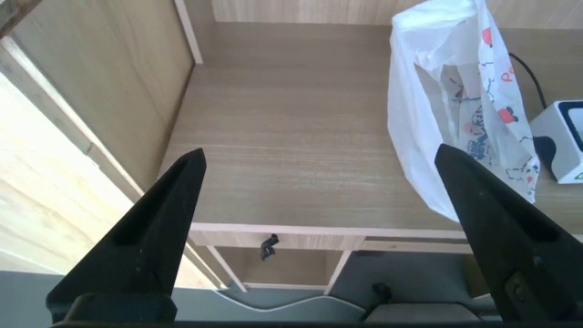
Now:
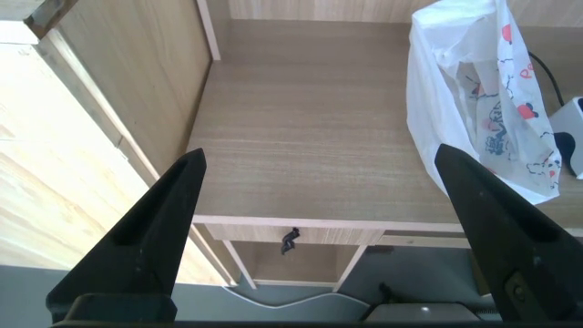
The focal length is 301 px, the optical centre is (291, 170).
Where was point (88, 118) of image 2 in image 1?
[53, 126]
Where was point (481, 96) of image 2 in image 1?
[464, 99]
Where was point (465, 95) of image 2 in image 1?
[448, 98]
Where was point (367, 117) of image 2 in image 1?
[349, 122]
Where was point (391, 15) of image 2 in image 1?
[376, 17]
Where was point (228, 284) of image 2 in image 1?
[217, 288]
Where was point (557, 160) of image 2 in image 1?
[536, 166]
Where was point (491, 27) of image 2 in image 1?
[473, 30]
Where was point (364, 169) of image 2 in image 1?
[344, 174]
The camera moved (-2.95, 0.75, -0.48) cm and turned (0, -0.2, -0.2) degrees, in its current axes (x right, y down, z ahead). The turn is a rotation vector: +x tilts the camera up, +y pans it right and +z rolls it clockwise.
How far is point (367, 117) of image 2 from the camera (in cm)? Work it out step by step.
Same point in image 1: (349, 122)
Lens distortion: small
Corrected for the turn = (349, 122) rotated by (0, 0.2, 0.2) degrees = (350, 122)
Shift in x = 350 - 367 = -17 px
Pixels from centre = 350 - 291 = 59 px
Depth = (focal length * move right - pixels from centre * move ahead) / shift = (301 * (-2.95) - 59 * (-0.48)) / (-17) = (-887.95 - (-28.32)) / (-17) = -859.63 / (-17) = 50.6 cm
